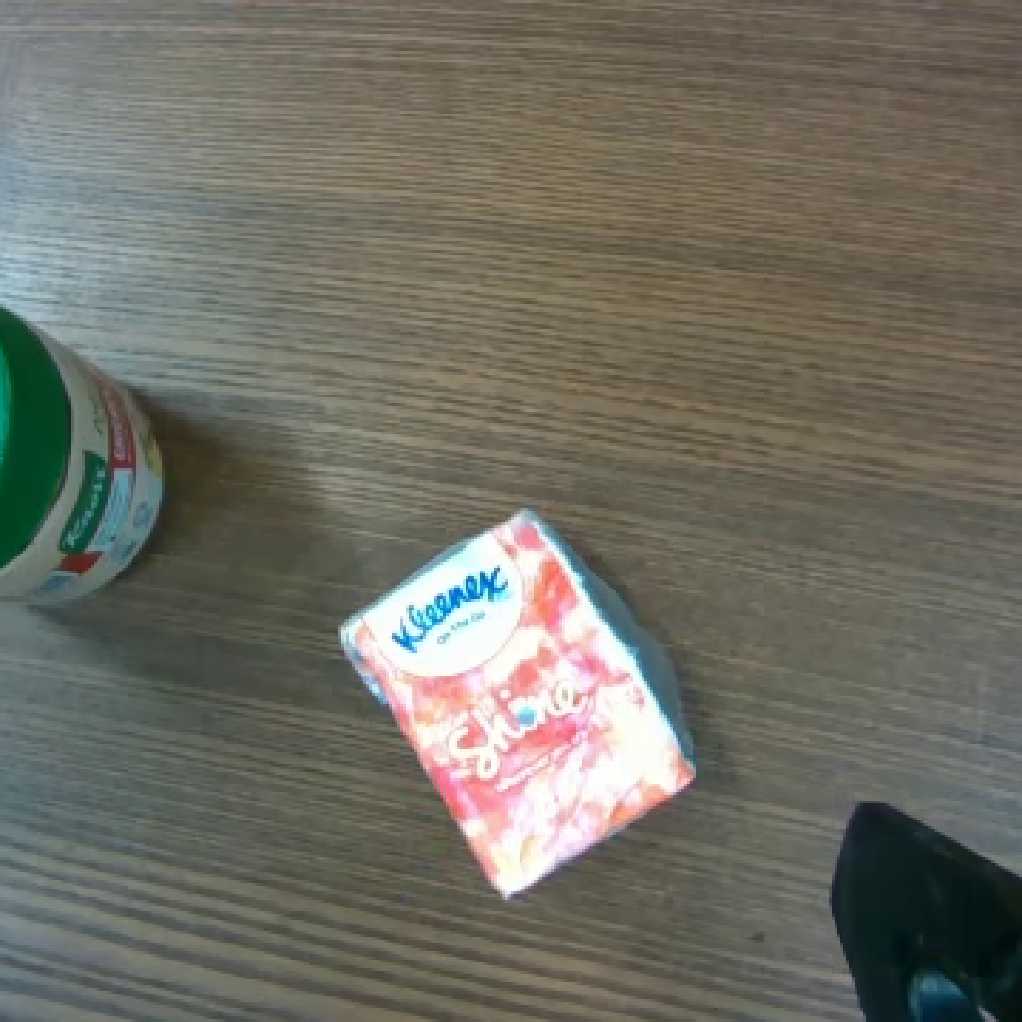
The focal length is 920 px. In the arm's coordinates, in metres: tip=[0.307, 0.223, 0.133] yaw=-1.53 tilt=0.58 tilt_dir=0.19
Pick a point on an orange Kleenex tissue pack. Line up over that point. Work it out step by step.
Orange Kleenex tissue pack: pixel (503, 654)
Spot straight below the gripper: (443, 737)
Gap right in the picture ~ 0.014 m
Gap up in the picture ~ 0.018 m
Picture right, in the arm's axes = (cos(yaw), sin(yaw)) = (cos(-1.53), sin(-1.53)) = (0.041, -0.999)
Picture up, in the arm's axes = (-sin(yaw), cos(yaw)) = (0.999, 0.041)
Move = gap right * picture right + gap up * picture up = 0.014 * (0.041, -0.999) + 0.018 * (0.999, 0.041) = (0.019, -0.013) m
Target = tip + move = (0.307, 0.223) + (0.019, -0.013) = (0.326, 0.210) m
Length of the move = sqrt(0.019**2 + (-0.013)**2) = 0.023 m
Lined up before the move (within 0.02 m)? 0.023 >= 0.02, so no
